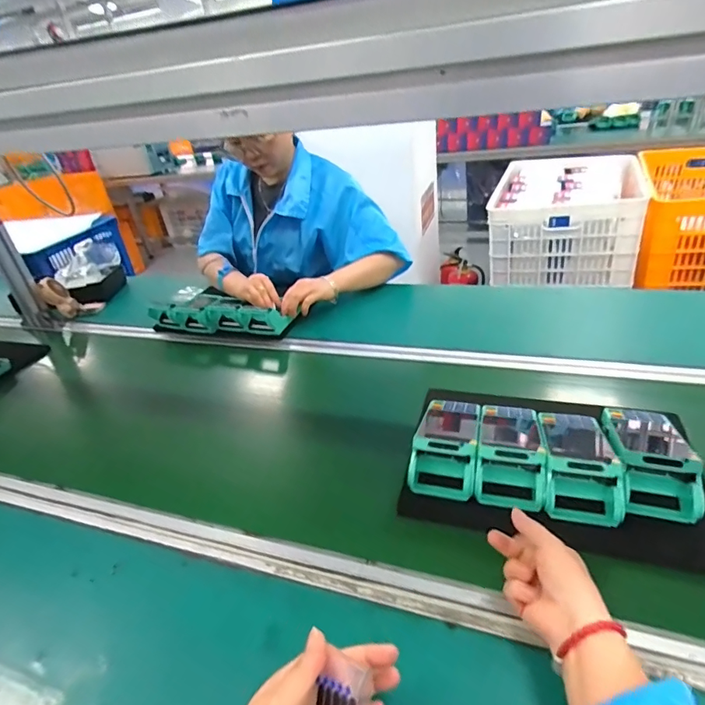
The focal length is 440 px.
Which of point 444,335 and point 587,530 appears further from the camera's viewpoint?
point 444,335

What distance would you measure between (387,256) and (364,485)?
0.59 meters

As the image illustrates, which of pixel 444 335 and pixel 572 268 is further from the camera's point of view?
pixel 572 268

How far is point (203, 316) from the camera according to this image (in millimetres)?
945

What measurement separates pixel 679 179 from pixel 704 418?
147.1 cm

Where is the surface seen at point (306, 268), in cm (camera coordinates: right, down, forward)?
(-11.9, -22.0, 115.6)

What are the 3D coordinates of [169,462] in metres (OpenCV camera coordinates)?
(-0.446, 0.268, 1.080)

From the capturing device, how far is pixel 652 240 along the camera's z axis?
1468mm

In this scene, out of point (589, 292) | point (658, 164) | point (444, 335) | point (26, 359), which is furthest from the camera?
point (658, 164)

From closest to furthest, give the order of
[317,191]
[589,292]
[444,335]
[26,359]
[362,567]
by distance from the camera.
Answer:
[362,567]
[26,359]
[317,191]
[444,335]
[589,292]

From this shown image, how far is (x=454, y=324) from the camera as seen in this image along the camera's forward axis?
1329 mm

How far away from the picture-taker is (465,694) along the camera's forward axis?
1.227 feet

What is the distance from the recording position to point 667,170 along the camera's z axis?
198.1 centimetres

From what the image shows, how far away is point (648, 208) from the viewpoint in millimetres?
1364

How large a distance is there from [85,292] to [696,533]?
1345mm

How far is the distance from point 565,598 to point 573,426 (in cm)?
27.2

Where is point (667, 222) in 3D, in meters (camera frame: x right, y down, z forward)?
(1.015, -0.418, 1.429)

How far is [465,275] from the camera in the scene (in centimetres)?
196.4

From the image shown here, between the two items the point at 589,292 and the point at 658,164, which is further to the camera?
the point at 658,164

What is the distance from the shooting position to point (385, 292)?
1142mm

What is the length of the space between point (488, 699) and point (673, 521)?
0.28m

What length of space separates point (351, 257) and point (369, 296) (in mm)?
106

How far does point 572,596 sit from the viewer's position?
352 millimetres
